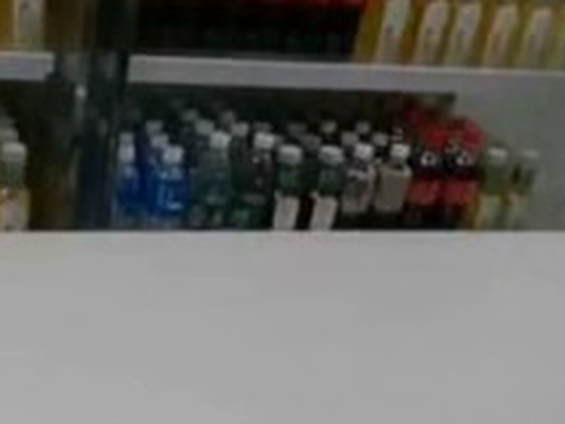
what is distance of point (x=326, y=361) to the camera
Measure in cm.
46.2 centimetres
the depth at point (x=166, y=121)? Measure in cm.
158.2 centimetres
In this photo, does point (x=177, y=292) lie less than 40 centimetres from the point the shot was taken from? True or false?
false
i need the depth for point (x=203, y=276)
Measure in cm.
52.4 centimetres
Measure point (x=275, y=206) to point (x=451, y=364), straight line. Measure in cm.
108.2 centimetres
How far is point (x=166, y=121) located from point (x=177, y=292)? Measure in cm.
111.4 centimetres
